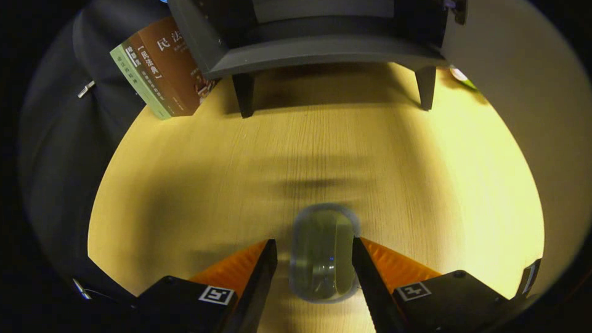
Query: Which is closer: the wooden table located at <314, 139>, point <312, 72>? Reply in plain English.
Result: I'd say the wooden table located at <314, 139>.
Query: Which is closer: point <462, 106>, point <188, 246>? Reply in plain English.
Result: I'd say point <188, 246>.
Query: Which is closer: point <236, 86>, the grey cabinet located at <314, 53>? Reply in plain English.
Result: I'd say the grey cabinet located at <314, 53>.
